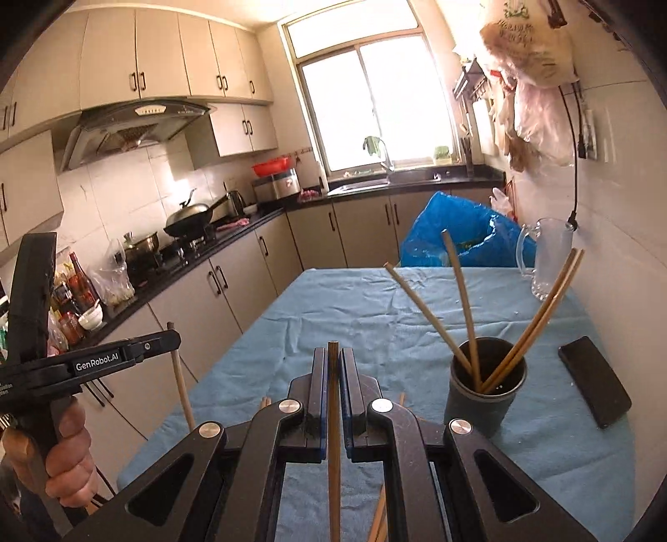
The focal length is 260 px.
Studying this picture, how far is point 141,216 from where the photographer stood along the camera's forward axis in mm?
1212

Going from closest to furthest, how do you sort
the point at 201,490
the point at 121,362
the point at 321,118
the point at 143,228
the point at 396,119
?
the point at 201,490
the point at 121,362
the point at 143,228
the point at 396,119
the point at 321,118

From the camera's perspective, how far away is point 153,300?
85.2 cm

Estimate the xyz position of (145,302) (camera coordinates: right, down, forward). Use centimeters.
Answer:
(-72.0, 5.5, 81.7)

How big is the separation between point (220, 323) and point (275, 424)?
49.42 inches

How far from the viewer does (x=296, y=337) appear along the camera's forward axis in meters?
0.478

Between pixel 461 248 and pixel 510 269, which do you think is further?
pixel 461 248

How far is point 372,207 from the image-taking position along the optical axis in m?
1.486

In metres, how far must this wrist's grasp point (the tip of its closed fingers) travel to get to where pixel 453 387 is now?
0.152

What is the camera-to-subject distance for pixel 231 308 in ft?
4.180

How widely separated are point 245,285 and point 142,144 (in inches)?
46.61

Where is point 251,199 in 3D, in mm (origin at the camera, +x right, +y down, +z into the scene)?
(-683, -790, 2099)

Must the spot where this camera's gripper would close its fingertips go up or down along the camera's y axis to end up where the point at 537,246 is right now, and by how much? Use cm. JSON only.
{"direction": "up", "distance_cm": 11.8}

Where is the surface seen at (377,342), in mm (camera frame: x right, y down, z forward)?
(81, 89, 417)

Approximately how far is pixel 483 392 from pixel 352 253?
4.993 feet

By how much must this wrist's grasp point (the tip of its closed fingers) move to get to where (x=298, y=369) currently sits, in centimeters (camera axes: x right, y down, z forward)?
(-5.1, 9.4, 27.2)

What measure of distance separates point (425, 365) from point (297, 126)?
2.165 metres

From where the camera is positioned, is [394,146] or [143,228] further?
[394,146]

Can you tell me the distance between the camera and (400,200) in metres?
1.400

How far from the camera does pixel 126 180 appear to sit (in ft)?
3.519

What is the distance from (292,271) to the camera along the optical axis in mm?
1808

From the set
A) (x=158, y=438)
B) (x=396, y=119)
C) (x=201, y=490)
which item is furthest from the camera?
(x=396, y=119)

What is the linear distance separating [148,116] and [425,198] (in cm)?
154.9

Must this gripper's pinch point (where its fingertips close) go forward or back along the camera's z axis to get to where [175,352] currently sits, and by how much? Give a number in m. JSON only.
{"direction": "forward", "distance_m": 0.058}

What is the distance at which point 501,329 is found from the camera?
35.4cm

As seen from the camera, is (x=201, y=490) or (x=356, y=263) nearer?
(x=201, y=490)

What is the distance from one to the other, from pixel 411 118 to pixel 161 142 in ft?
6.040
